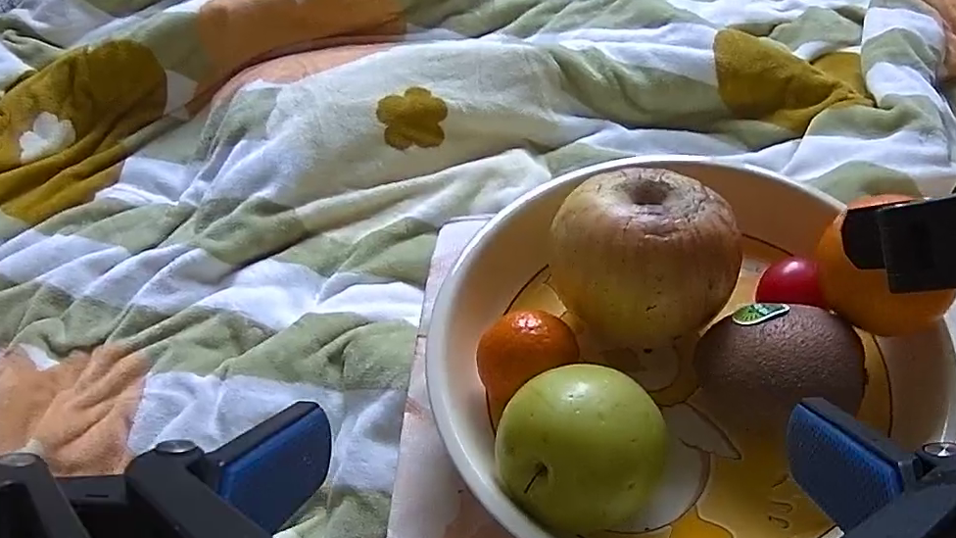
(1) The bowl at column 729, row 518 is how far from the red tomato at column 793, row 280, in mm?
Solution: It comes to 97 mm.
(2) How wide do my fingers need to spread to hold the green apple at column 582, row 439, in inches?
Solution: Around 2.1 in, I'd say.
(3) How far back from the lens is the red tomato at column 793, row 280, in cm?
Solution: That's 27.7 cm.
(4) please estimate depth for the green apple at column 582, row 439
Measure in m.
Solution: It's 0.206 m away.
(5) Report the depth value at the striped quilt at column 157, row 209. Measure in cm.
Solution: Maybe 62.1 cm.
